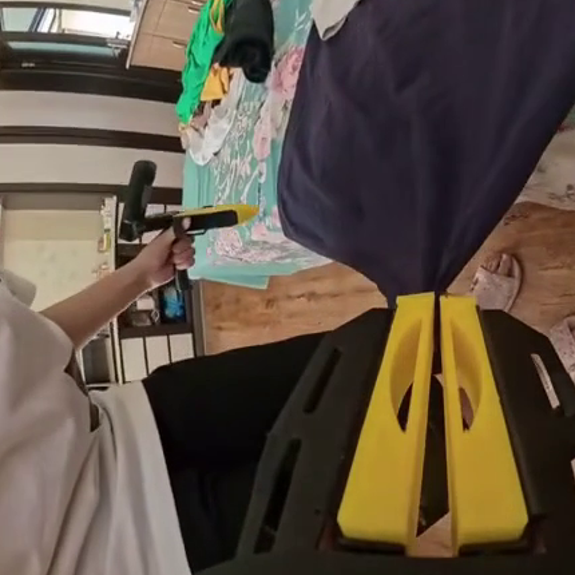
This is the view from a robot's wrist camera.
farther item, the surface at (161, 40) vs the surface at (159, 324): surface at (159, 324)
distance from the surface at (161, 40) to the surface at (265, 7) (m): 2.0
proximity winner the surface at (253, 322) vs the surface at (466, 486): surface at (466, 486)
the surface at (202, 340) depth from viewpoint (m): 3.5
